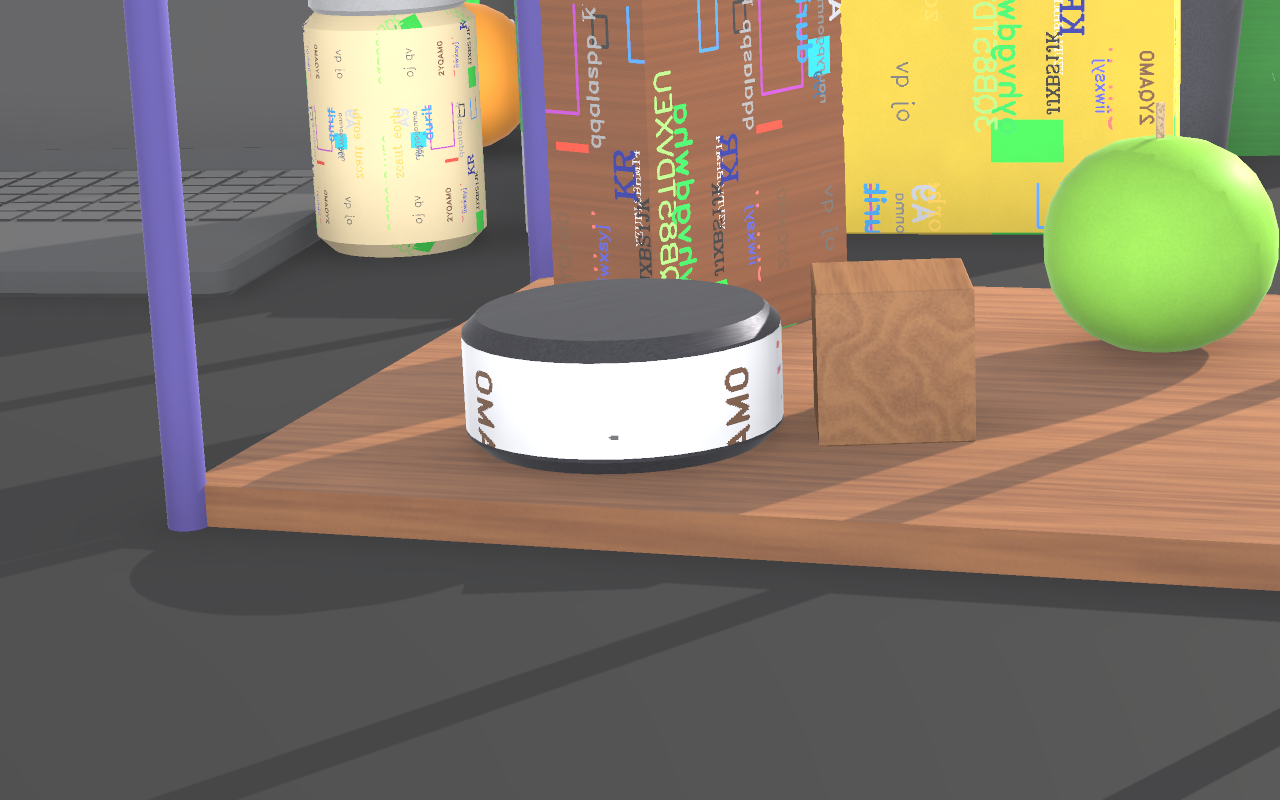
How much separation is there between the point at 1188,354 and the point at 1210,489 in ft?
0.465

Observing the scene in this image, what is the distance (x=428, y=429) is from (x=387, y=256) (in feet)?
1.010

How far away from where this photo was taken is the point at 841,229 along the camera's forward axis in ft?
2.928

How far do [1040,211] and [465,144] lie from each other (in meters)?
0.218

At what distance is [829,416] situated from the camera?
29.01 inches

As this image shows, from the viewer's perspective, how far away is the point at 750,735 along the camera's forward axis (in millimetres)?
569

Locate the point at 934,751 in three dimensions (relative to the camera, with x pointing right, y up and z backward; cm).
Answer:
(5.8, -6.9, -55.6)

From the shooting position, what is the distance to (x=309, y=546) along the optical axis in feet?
2.327

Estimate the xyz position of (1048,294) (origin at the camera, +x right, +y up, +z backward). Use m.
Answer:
(0.131, 0.034, -0.909)

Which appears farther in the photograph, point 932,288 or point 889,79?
point 889,79

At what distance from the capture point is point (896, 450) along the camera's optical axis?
2.405 feet

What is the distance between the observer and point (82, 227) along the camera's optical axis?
109.5cm

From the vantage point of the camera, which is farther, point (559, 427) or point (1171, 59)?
point (1171, 59)

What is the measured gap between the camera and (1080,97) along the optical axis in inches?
41.25

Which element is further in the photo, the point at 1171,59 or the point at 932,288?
the point at 1171,59

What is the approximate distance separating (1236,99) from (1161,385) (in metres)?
0.455

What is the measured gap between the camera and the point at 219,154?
1.221 meters
